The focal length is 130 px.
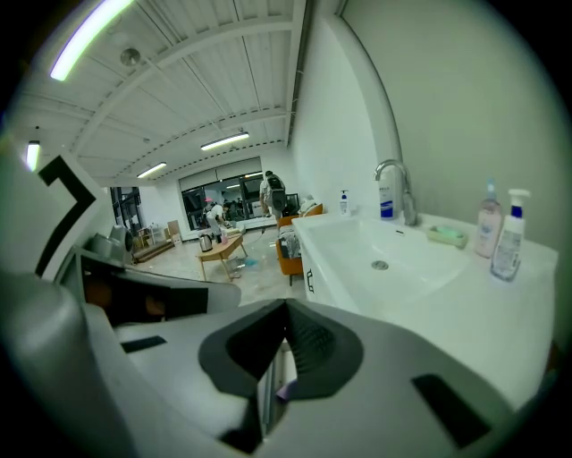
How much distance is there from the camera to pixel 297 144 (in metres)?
2.79

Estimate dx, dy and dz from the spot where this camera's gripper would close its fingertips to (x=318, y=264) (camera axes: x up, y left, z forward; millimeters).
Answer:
(-19, -74, 175)

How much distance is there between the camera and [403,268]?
1.299 ft

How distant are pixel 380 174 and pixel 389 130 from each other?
1.531 ft

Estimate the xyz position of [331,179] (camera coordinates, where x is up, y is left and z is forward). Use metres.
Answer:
(0.552, -0.468, 1.363)

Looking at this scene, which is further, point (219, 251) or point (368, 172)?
point (219, 251)

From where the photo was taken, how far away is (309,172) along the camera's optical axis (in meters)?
2.22

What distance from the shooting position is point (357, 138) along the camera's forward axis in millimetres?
728

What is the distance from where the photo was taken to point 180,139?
2263mm

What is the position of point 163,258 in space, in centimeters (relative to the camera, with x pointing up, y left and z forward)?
(-80.4, 365.2, 309.1)

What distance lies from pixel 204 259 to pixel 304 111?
260.6cm

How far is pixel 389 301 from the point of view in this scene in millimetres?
299

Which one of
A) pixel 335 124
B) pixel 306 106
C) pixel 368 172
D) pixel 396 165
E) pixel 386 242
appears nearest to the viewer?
pixel 396 165

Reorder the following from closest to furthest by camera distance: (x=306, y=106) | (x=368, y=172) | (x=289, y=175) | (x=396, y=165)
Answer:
1. (x=396, y=165)
2. (x=368, y=172)
3. (x=306, y=106)
4. (x=289, y=175)

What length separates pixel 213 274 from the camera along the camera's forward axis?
76.39 inches

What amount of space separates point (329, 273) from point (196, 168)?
17.298ft

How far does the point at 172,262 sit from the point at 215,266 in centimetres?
158.5

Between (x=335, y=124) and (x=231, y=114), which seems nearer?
(x=335, y=124)

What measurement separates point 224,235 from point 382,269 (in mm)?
1999

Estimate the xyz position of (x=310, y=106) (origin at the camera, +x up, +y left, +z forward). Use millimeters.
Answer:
(1636, -301, 1387)

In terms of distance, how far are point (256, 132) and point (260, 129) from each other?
19.4 cm

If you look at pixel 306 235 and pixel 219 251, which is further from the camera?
pixel 219 251

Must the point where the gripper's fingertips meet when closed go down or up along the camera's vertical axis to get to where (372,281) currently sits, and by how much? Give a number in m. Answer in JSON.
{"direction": "down", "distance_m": 0.117}

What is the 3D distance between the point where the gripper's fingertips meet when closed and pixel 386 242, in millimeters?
589

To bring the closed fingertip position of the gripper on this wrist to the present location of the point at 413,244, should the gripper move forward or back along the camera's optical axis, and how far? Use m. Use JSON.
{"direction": "forward", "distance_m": 0.257}

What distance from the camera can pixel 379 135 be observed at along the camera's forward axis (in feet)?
1.91

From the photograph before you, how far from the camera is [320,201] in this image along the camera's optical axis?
1.93 m
